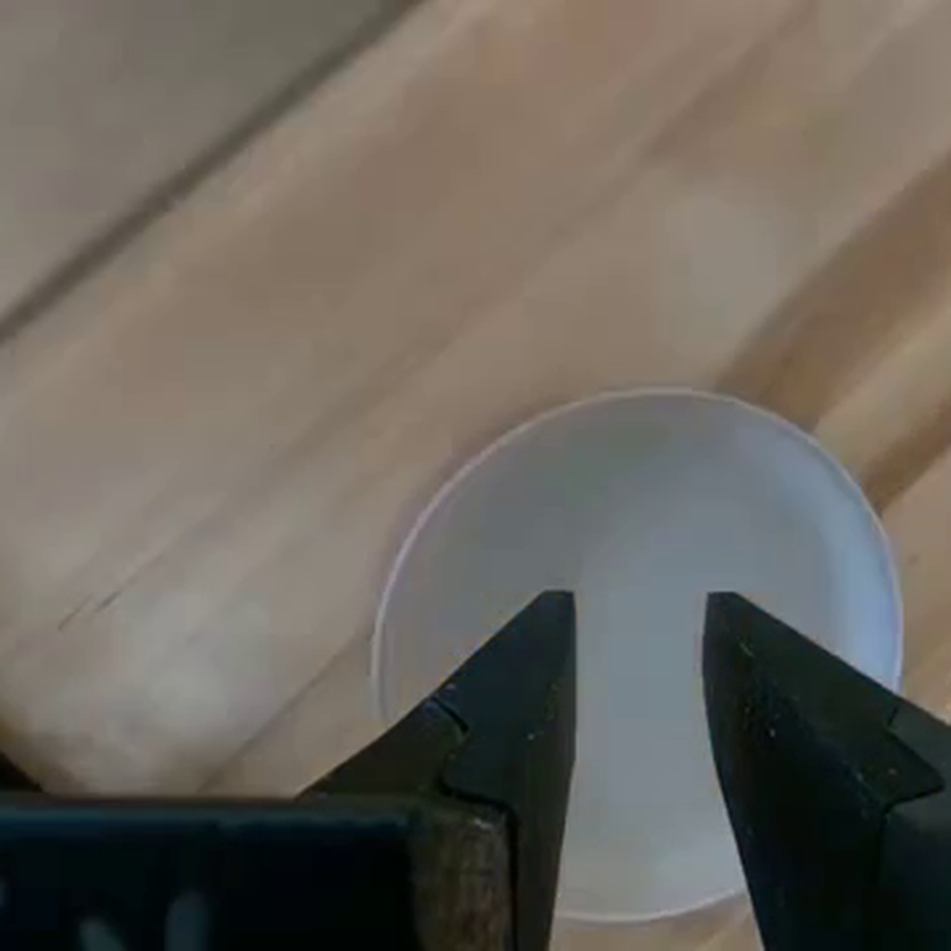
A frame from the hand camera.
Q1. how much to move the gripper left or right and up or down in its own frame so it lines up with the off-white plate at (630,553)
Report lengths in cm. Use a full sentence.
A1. In the gripper's frame, pointing the fingers straight at the off-white plate at (630,553) calls for a shift of 1.0 centimetres right and 7.1 centimetres down.

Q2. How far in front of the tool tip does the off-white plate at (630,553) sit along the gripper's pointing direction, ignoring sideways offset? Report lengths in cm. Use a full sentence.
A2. For the fingertips to be even with the off-white plate at (630,553), the arm must advance 18.0 centimetres.

